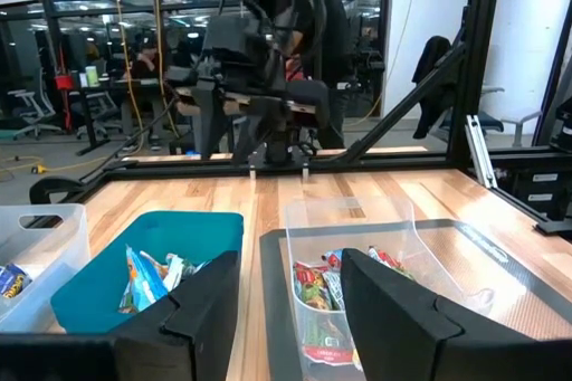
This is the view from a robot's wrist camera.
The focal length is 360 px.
measured fingertip distance to the teal bin at (196, 235): 339 millimetres
